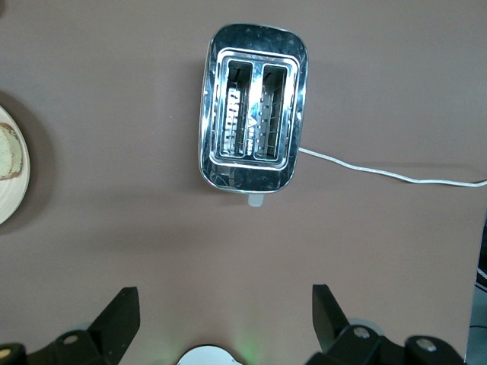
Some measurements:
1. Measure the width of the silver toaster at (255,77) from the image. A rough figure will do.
15 cm
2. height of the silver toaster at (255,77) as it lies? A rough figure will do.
18 cm
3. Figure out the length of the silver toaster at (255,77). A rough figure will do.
25 cm
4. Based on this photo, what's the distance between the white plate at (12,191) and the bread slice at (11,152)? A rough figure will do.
8 cm
